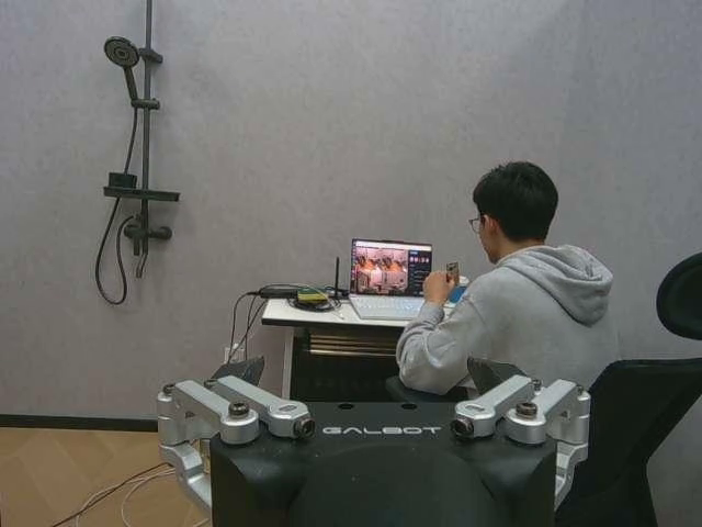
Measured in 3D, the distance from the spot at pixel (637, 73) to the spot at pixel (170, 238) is 1.97 m.
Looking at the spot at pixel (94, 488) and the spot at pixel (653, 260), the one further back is the spot at pixel (94, 488).
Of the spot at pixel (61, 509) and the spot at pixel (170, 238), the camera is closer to the spot at pixel (61, 509).
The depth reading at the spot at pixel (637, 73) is 1.56 m.
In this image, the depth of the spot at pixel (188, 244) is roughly 1.93 m.
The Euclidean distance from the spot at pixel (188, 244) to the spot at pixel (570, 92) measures 1.86 m.
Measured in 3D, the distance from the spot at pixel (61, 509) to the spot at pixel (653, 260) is 2.24 m.
